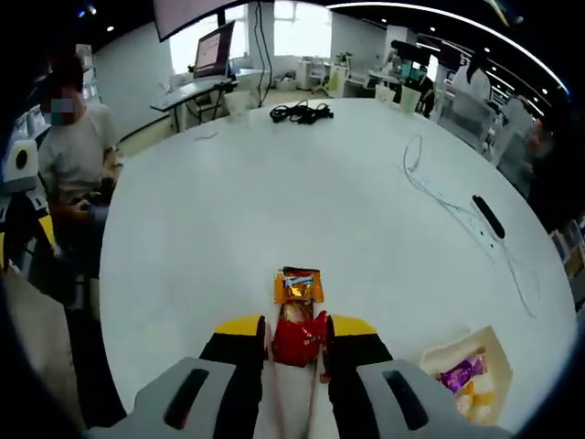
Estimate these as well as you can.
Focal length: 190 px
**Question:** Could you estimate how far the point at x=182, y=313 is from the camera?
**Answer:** I'd say 18.2 centimetres.

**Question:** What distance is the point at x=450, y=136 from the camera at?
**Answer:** Close to 38.9 centimetres.

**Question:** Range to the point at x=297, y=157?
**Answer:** Estimated at 35.9 centimetres.

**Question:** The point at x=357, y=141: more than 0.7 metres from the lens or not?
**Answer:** nope

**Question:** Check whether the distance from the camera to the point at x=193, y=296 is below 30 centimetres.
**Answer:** yep

